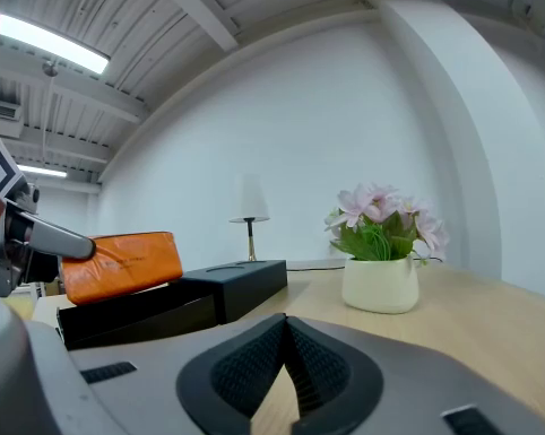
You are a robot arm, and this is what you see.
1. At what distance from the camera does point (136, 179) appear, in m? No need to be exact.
around 1.79 meters
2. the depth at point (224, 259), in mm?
around 1100 millimeters
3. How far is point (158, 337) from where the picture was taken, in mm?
around 146 millimeters
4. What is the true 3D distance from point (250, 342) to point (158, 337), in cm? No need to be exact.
around 16 centimeters
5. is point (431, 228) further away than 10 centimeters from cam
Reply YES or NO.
YES
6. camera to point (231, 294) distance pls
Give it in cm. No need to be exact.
around 24 centimeters
